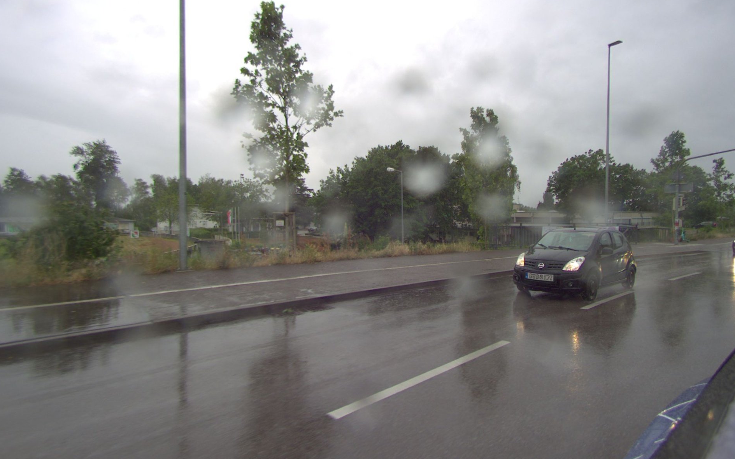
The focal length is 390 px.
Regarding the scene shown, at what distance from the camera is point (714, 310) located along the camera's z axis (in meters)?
6.95

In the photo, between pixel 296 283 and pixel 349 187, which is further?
pixel 349 187

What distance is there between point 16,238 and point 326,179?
4261 centimetres

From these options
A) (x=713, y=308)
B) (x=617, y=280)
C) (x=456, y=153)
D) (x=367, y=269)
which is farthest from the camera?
(x=456, y=153)

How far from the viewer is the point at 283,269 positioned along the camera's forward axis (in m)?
10.6

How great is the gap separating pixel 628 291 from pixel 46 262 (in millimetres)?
13053

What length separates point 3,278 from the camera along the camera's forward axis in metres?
7.62

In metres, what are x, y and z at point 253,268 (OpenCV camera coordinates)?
(-3.10, 1.03, 10.47)

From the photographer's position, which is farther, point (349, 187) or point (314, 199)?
point (349, 187)

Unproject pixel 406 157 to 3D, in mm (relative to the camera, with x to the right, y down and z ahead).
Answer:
(5198, -9324, 51841)

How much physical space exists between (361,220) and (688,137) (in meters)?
31.6

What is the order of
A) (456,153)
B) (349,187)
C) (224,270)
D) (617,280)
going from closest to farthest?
(617,280) → (224,270) → (456,153) → (349,187)

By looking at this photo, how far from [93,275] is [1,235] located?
6.77ft

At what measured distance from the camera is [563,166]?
68.0 m

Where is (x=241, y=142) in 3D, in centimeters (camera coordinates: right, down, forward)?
(-440, -293, 1330)

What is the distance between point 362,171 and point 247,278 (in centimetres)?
3932

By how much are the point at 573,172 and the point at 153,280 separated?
7199 cm

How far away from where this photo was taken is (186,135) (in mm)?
9932

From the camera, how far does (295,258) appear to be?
11.9 meters

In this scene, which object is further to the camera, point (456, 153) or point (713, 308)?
point (456, 153)

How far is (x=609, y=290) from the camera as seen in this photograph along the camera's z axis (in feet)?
27.8

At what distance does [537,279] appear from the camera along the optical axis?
826 cm

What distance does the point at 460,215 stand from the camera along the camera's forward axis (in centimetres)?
5542
